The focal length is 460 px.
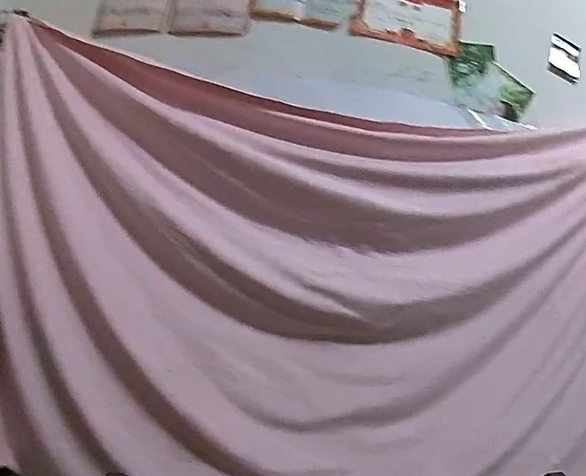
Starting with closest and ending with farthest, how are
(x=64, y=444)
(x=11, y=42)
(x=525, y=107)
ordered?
(x=64, y=444)
(x=11, y=42)
(x=525, y=107)

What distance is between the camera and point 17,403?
0.810m

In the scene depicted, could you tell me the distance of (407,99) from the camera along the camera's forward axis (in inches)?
42.19

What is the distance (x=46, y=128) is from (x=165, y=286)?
458 millimetres

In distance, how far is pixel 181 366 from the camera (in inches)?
34.73

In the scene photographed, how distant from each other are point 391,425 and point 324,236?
434 millimetres

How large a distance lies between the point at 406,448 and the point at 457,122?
0.785 m

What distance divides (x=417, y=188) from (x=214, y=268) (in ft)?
1.532

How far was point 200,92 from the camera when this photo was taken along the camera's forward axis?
3.152ft

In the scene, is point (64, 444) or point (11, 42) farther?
point (11, 42)

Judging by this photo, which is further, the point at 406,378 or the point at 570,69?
the point at 570,69

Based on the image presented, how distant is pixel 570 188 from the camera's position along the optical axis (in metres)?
1.040

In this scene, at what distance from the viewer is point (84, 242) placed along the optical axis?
2.895ft

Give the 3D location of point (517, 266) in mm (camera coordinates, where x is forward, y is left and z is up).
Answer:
(994, -522, -48)

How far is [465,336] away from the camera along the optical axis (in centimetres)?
97.5

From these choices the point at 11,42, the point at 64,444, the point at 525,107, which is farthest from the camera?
the point at 525,107

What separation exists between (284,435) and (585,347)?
78.0cm

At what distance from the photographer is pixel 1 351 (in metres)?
0.815

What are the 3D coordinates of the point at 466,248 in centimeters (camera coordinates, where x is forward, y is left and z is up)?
(100.1, -39.2, -1.2)

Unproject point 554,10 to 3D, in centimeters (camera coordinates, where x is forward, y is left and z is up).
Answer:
(114.9, -76.8, 76.6)

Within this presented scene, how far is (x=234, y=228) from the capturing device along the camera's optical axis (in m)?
0.955

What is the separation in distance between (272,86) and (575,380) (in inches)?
40.38

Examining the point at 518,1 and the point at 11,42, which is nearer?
the point at 11,42
